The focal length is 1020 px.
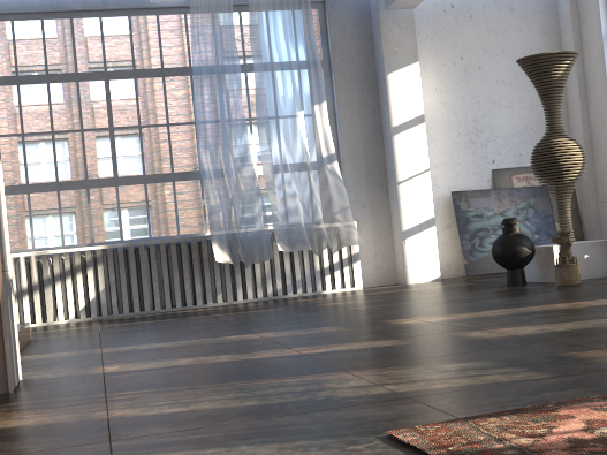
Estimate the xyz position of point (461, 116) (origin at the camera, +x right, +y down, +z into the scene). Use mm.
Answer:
(2103, -1474, 13492)

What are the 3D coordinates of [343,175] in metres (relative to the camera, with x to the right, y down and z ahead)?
(0.52, -0.67, 13.11)

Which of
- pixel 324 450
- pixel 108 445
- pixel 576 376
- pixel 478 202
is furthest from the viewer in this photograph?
pixel 478 202

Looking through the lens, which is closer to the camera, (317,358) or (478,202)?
(317,358)

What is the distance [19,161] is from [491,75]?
20.2 ft

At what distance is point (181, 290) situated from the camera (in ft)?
40.6

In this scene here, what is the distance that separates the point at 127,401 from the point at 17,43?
8.71m

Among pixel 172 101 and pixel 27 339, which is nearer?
pixel 27 339

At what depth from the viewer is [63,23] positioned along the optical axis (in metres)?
12.5

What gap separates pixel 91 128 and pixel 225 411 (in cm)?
901

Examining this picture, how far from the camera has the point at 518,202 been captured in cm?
1347

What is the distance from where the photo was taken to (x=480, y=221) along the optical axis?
1327 cm

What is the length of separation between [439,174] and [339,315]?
518 centimetres

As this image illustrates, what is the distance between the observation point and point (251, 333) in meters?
7.68

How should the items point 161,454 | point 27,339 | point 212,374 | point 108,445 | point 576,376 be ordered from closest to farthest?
point 161,454
point 108,445
point 576,376
point 212,374
point 27,339

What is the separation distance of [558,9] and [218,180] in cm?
528

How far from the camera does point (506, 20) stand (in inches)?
538

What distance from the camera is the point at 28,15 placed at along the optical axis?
12.4 meters

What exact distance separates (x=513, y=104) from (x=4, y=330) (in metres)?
9.57

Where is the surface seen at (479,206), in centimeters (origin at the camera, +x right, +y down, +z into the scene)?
(232, -27, 1334)

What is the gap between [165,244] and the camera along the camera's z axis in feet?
41.5

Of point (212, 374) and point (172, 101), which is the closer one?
point (212, 374)

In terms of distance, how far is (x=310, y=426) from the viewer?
346 centimetres
